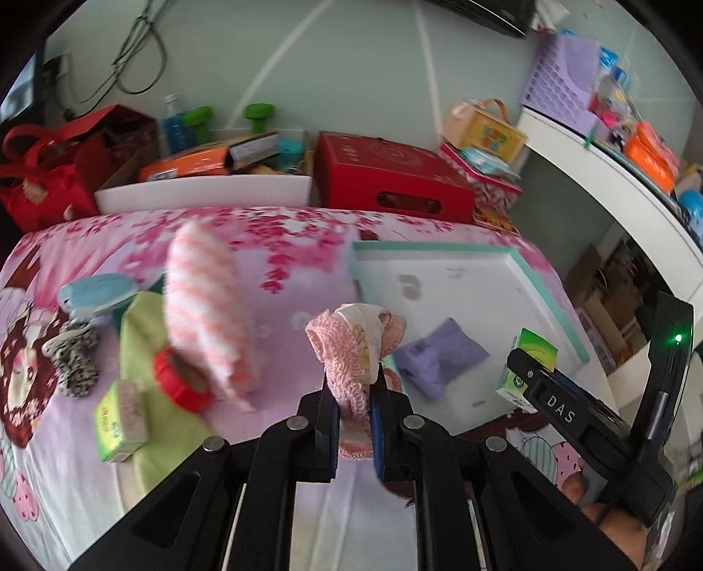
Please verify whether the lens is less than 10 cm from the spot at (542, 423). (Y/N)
N
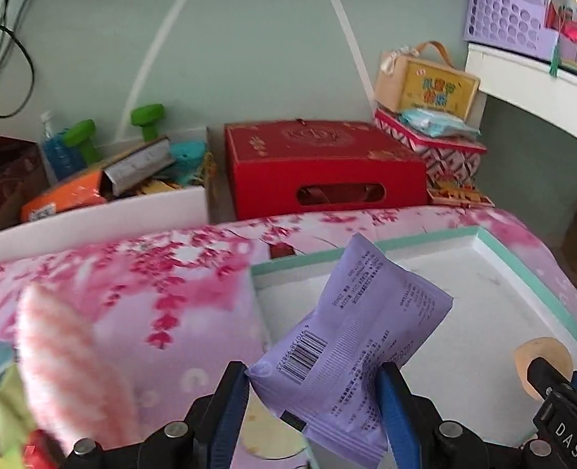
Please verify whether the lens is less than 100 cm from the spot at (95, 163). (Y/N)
Y
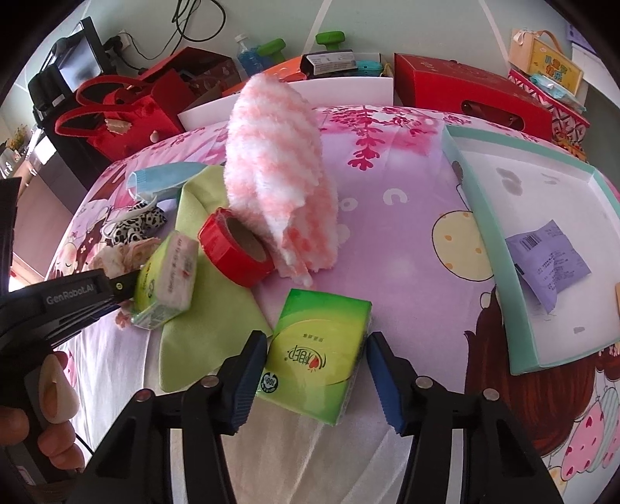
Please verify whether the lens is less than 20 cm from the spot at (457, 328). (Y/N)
Y
